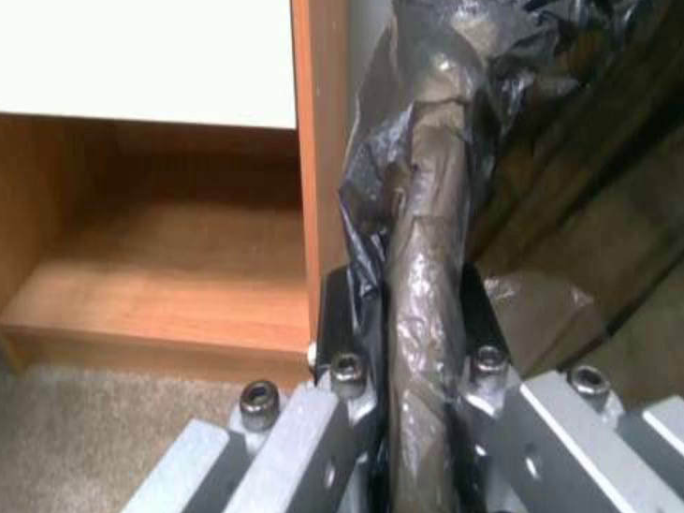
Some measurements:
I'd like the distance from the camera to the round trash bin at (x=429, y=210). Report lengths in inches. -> Roughly 4.6 in
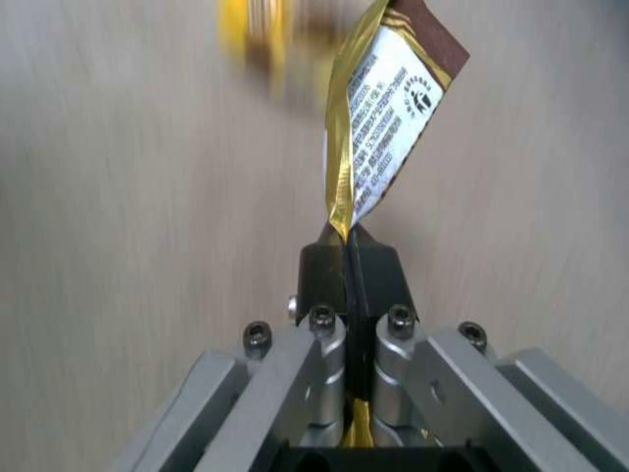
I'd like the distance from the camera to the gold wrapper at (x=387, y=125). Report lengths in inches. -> Roughly 5.1 in
